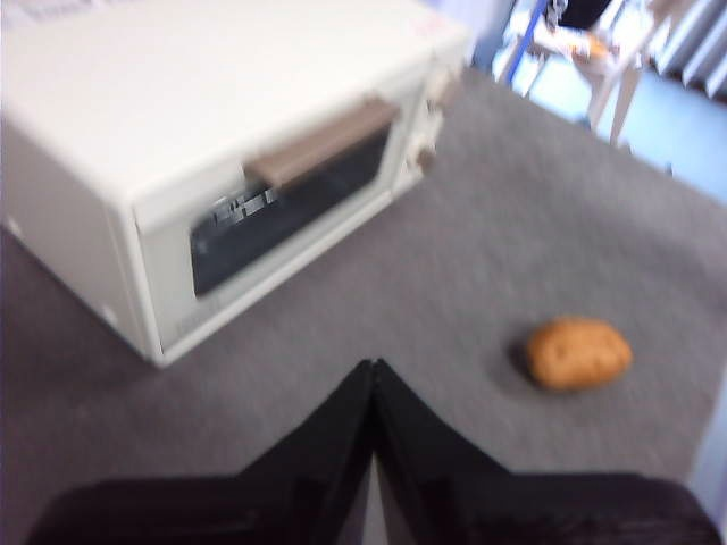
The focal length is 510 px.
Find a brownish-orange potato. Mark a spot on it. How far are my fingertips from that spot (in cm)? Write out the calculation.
Where the fingertips would meet: at (376, 397), depth: about 12.3 cm
Brownish-orange potato: at (576, 352), depth: about 44.6 cm
Forward = object depth - fingertip depth = 44.6 - 12.3 = 32.3 cm
Right of the fingertips: about 17.5 cm
Down from the fingertips: about 3.9 cm
Straight-line distance = sqrt(forward^2 + right^2 + down^2) = sqrt(32.3^2 + 17.5^2 + 3.9^2) = 36.9 cm
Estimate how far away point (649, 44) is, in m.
1.627
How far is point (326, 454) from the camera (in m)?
0.085
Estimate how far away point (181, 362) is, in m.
0.428
